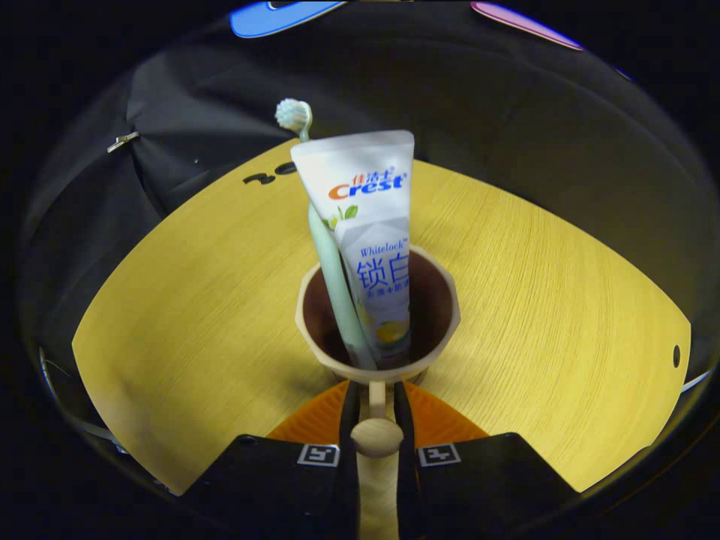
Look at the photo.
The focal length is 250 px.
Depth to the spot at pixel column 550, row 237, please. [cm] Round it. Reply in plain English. The depth is 25cm.
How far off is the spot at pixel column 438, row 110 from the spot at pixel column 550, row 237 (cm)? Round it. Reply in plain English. I'd say 25cm.
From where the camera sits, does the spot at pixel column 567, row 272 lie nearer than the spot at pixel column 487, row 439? no
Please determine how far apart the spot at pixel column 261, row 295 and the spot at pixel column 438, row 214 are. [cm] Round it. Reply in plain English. roughly 23cm
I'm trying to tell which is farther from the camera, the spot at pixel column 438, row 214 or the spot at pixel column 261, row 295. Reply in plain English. My answer is the spot at pixel column 438, row 214.
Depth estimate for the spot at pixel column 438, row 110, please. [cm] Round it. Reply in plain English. About 25cm from the camera.
